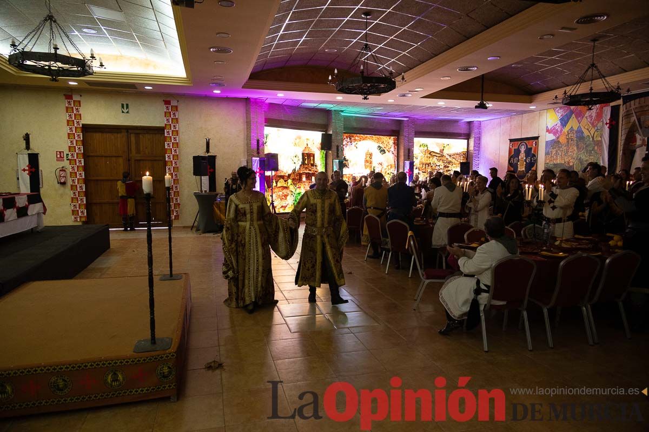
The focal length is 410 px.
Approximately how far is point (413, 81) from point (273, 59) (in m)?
3.52

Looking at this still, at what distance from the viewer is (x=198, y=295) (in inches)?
216

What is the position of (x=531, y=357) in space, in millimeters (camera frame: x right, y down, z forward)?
(1845, 1266, 3660)

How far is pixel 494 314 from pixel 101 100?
11.3 meters

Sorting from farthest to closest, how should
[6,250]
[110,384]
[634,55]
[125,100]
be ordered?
[125,100], [634,55], [6,250], [110,384]

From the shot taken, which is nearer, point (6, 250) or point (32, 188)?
point (6, 250)

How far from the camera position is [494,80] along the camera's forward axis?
12555 millimetres

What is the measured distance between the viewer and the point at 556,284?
3.75m

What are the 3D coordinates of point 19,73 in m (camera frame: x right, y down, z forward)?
(-7.11, -3.32, 9.57)

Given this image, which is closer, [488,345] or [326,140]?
[488,345]

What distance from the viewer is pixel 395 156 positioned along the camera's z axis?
17.6 meters

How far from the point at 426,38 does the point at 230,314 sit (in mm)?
6902

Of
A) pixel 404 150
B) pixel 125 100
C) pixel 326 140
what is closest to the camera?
pixel 125 100

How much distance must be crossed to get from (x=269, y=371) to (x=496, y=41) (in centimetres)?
671

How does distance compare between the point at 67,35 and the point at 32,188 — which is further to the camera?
the point at 32,188

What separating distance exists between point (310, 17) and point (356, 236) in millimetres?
4896

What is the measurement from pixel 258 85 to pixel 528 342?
9.14 meters

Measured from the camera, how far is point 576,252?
4.30m

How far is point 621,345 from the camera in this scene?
3.94 m

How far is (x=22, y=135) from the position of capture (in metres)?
11.0

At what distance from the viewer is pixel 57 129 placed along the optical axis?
11.1m

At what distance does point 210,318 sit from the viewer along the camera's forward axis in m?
4.59

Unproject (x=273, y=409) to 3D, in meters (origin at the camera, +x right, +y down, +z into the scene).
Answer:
(-0.35, 1.35, 2.86)
